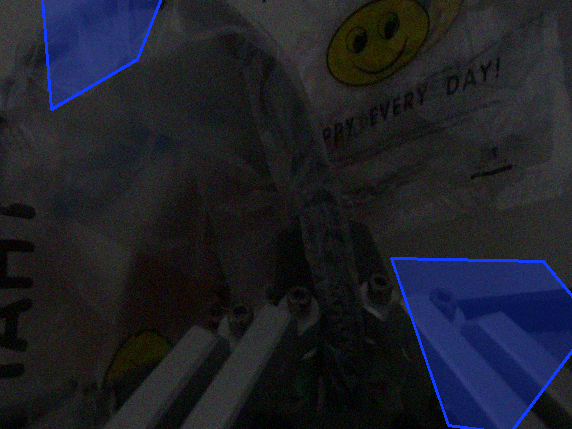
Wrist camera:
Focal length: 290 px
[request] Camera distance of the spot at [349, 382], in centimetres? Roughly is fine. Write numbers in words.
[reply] Nine centimetres.
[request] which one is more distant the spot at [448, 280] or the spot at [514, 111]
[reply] The spot at [448, 280].
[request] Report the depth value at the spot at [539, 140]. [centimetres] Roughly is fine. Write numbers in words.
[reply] Twenty-eight centimetres.
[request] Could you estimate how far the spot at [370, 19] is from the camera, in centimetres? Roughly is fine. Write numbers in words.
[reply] Thirty centimetres.
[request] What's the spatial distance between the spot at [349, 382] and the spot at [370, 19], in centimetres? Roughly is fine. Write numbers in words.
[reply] Twenty-nine centimetres.
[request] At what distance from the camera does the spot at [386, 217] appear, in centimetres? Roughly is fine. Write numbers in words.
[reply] Thirty-four centimetres.
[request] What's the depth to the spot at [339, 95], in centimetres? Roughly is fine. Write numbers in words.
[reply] Thirty-one centimetres.
